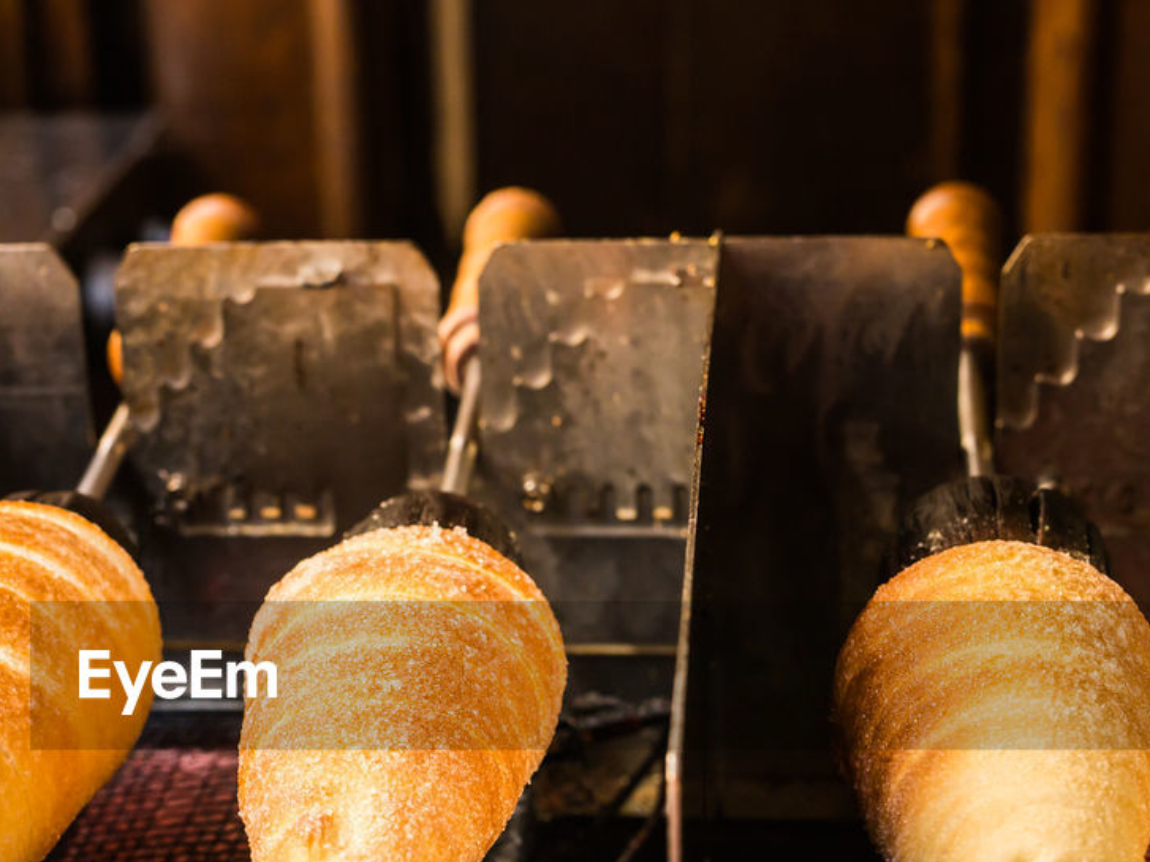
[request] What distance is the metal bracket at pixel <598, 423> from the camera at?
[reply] Approx. 1.012 meters
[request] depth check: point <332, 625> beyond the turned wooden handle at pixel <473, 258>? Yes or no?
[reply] No
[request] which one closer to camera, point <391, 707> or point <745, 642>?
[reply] Point <391, 707>
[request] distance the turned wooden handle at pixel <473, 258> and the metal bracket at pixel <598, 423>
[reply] Approx. 0.168 meters
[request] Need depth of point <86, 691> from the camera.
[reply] Approx. 0.898 meters
